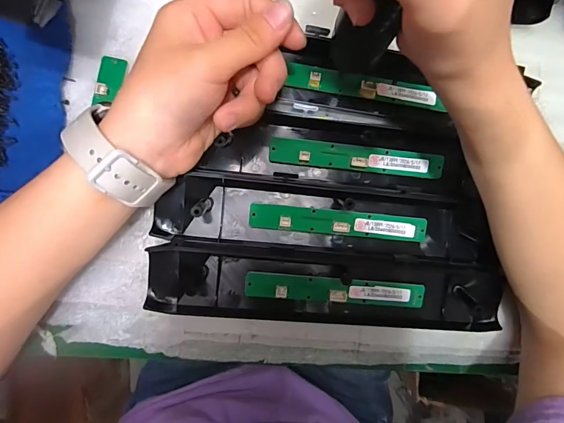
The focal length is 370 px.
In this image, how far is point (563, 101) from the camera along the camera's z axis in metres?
0.308

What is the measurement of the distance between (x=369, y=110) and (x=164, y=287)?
0.209m

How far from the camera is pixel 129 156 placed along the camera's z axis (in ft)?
0.656

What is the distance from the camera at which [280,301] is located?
0.936ft

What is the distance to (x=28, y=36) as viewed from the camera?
279mm

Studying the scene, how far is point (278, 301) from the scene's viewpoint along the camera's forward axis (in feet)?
0.936

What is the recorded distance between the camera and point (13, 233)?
0.215 meters

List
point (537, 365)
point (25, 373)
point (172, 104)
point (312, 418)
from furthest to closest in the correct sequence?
point (25, 373), point (312, 418), point (537, 365), point (172, 104)

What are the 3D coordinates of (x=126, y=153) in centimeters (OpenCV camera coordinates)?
(-7.9, -3.0, 19.9)

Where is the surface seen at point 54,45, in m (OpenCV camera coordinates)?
(-0.160, -0.118, 0.281)

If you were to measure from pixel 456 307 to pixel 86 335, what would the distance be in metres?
0.286

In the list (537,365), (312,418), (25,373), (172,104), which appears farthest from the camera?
(25,373)

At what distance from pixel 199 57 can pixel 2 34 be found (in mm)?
190

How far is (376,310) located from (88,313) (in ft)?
0.708

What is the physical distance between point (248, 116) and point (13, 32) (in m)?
0.196

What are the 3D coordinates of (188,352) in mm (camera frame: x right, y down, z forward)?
(-70, 107, 293)

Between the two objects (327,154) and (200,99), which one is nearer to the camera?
(200,99)

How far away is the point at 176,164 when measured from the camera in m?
0.224

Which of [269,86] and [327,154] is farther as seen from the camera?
[327,154]

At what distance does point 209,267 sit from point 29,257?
0.109m

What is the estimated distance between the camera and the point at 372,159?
289 mm

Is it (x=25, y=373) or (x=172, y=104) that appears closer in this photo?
(x=172, y=104)

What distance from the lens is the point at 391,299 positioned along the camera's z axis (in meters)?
0.286
